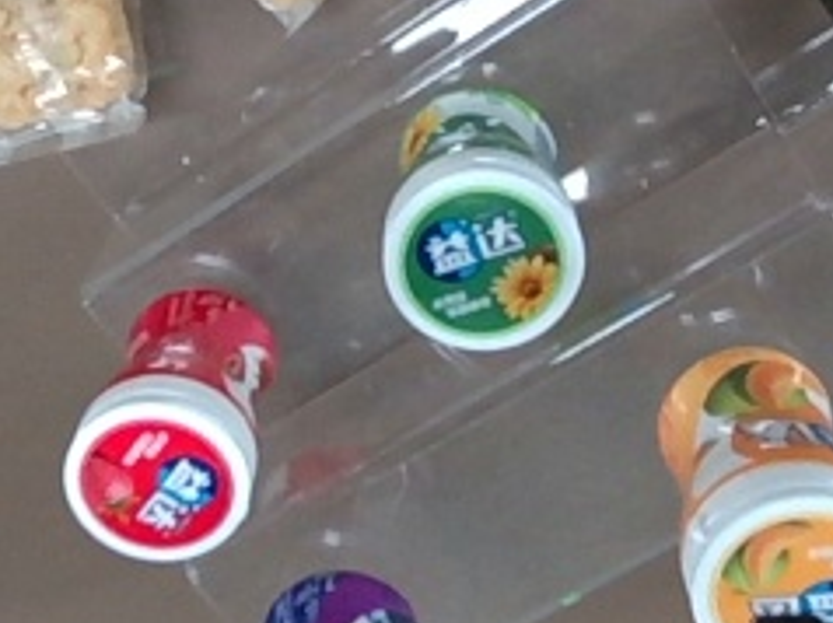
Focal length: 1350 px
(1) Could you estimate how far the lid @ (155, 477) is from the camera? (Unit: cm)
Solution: 39.5
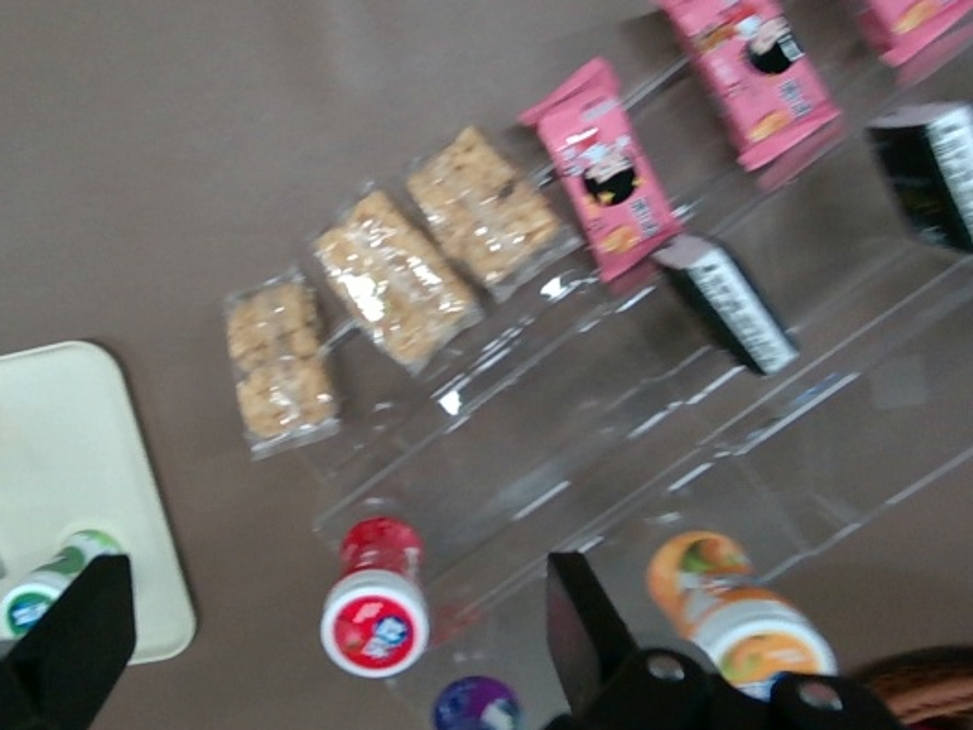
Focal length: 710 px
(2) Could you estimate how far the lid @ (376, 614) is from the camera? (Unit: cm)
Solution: 37.1
